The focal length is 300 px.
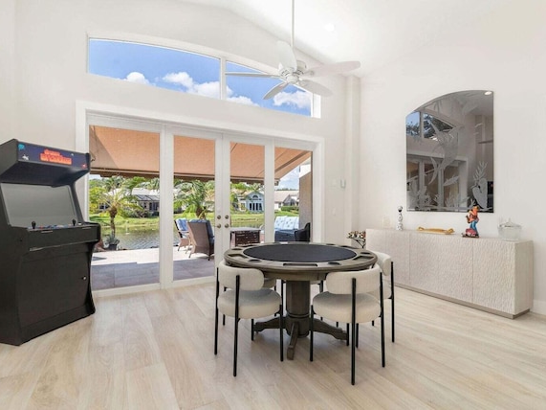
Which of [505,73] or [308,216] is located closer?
[505,73]

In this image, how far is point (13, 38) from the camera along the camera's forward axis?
3.44 m

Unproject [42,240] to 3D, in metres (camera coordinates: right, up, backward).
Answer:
(-2.09, -0.33, -2.80)

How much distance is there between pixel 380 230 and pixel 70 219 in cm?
422

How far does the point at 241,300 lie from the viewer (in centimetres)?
250

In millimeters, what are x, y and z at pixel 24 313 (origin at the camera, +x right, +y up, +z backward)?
(-2245, -982, -2801)

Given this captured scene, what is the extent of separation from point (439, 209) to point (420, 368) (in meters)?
2.83

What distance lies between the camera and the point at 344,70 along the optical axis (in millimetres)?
3041

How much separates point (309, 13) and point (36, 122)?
389 centimetres

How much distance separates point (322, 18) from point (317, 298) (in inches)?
161

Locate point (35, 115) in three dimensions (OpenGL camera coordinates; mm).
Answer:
(-2779, 1049, -3633)

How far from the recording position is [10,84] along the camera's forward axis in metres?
3.38

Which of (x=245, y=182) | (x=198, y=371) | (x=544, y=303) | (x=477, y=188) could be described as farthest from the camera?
(x=245, y=182)

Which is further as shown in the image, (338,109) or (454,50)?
(338,109)

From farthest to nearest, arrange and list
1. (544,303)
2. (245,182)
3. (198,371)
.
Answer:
(245,182) > (544,303) > (198,371)

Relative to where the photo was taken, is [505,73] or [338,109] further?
[338,109]

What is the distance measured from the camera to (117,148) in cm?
427

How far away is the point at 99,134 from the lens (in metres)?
4.14

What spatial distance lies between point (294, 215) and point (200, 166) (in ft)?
6.41

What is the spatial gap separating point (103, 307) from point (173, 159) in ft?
7.12

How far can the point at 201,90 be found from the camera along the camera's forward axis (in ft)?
15.5

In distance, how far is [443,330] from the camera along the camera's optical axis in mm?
2972

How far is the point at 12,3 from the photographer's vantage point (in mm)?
3405
